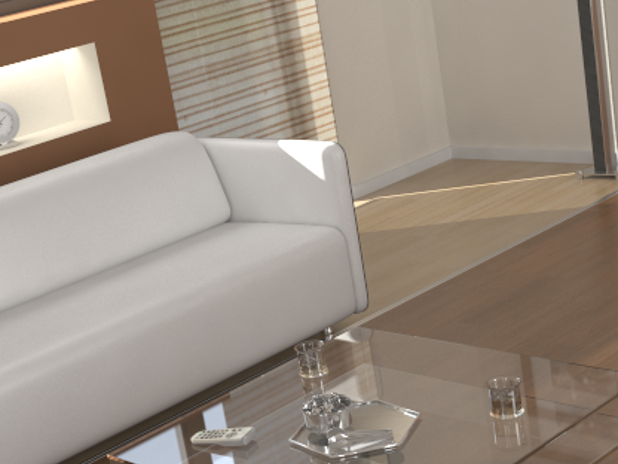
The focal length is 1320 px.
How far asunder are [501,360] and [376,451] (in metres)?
0.54

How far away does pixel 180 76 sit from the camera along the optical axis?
553 centimetres

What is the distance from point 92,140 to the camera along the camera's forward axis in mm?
5141

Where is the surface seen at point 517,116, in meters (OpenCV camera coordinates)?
(1.01, -0.56, 6.49)

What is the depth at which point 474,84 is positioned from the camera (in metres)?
6.62

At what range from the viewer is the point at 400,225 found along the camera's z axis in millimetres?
5771

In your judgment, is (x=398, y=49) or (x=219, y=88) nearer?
(x=219, y=88)

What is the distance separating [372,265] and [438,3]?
189 cm

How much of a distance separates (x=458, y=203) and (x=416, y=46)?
1.02 m

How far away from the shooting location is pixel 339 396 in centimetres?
308

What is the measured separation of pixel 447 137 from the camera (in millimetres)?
6830

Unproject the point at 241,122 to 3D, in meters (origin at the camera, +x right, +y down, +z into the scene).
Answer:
(-0.30, -0.48, 5.79)

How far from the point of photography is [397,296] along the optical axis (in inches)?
191

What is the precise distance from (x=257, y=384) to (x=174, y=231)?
4.42ft

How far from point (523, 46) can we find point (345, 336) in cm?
308

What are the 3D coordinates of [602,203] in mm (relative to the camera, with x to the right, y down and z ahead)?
(1220, -119, 5594)

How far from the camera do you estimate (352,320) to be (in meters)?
4.67

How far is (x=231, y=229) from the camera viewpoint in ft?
15.4

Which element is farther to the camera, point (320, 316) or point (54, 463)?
point (320, 316)

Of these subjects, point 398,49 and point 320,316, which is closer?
point 320,316

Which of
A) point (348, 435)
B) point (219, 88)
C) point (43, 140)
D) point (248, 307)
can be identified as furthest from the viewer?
point (219, 88)

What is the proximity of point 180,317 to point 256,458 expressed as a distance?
1062 millimetres

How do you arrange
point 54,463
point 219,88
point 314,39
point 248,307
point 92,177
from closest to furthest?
1. point 54,463
2. point 248,307
3. point 92,177
4. point 219,88
5. point 314,39
